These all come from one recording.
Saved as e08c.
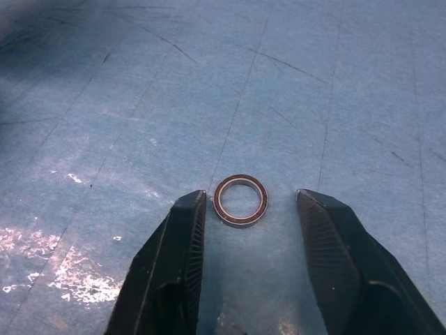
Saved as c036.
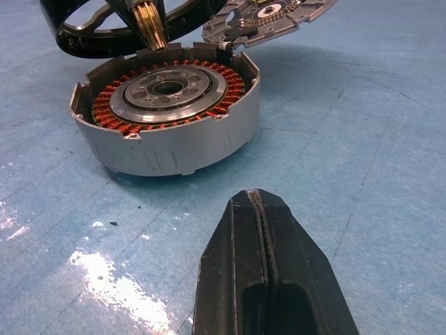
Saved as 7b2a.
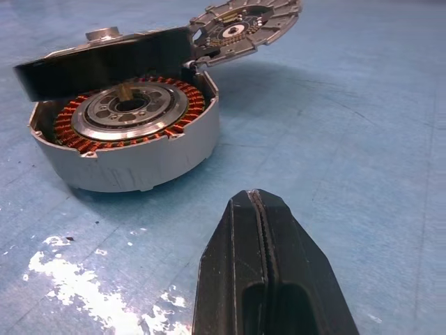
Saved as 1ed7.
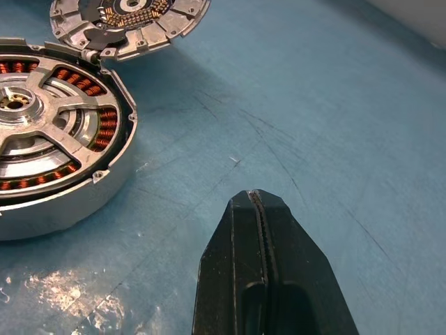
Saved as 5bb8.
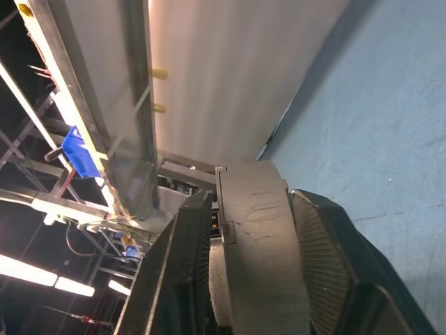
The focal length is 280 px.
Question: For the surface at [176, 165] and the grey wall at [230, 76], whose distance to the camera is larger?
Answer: My answer is the surface at [176, 165].

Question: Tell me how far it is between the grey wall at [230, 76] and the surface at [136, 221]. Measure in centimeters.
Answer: The distance is about 66.3 cm.

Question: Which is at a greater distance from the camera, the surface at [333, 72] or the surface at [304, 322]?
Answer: The surface at [333, 72] sits farther back.

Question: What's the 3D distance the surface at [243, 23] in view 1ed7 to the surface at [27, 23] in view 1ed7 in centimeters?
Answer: Roughly 19.5 cm.

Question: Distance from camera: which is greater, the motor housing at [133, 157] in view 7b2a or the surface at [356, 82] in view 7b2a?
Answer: It's the surface at [356, 82] in view 7b2a.

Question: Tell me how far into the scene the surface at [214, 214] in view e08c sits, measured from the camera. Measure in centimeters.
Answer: Maybe 10.6 cm.

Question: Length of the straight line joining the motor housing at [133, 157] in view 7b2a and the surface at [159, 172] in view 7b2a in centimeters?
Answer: ~1.5 cm

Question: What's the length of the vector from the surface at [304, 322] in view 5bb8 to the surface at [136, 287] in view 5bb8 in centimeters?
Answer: It comes to 4.9 cm.

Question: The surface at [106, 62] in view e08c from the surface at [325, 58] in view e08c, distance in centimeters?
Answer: approx 11.9 cm

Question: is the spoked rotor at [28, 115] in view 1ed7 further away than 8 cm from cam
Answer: yes

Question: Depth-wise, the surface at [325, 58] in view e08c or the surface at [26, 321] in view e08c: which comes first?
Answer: Closer: the surface at [26, 321] in view e08c

